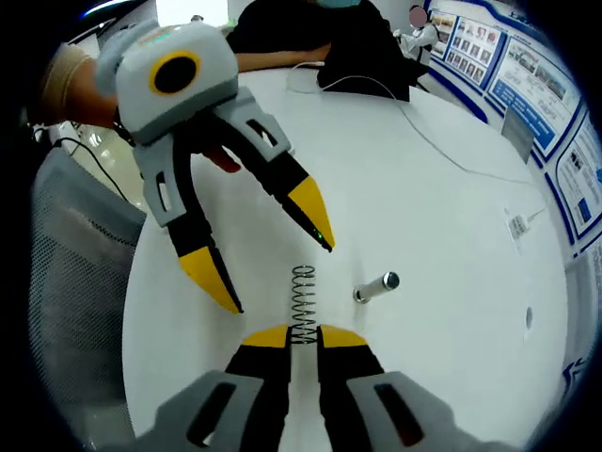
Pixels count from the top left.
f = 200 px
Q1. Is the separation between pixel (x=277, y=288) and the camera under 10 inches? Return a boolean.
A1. True

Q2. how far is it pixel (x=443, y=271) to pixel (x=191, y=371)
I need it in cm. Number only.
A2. 27.1

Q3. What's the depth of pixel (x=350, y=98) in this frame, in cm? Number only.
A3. 33.1

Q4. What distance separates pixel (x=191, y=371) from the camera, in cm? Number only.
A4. 12.1

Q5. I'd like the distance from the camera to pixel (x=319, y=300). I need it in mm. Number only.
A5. 161

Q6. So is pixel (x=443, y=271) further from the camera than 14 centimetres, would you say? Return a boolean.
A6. True

